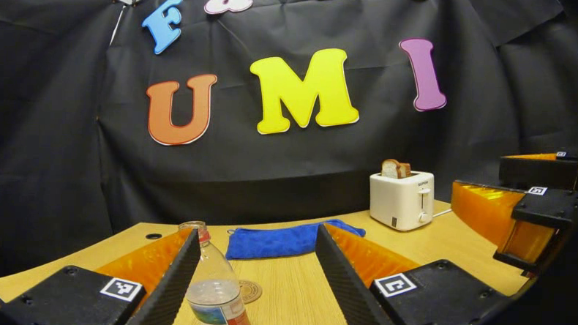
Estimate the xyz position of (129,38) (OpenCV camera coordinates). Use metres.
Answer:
(-0.709, -0.621, 0.727)

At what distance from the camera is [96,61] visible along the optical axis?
0.66m

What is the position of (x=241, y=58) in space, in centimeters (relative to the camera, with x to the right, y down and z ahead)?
(-15.8, -40.0, 71.2)

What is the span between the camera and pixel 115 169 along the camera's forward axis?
70.1cm

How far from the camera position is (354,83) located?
0.70m

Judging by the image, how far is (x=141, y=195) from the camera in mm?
715

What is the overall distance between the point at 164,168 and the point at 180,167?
0.203 feet

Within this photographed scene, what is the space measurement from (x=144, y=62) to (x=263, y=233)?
2.786ft

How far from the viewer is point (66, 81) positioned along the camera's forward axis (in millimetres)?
529

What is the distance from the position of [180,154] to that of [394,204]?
651 mm

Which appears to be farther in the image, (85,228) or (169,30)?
(169,30)

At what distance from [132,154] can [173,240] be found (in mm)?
748

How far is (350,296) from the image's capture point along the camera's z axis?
88 millimetres

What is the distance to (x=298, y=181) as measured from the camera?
0.70 m

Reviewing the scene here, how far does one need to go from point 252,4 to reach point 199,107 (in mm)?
527

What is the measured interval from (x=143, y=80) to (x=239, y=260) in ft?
2.63

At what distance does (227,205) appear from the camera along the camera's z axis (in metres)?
0.71

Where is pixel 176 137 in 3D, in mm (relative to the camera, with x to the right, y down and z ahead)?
(-372, -89, 707)

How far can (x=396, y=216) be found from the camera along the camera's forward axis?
1.675 feet
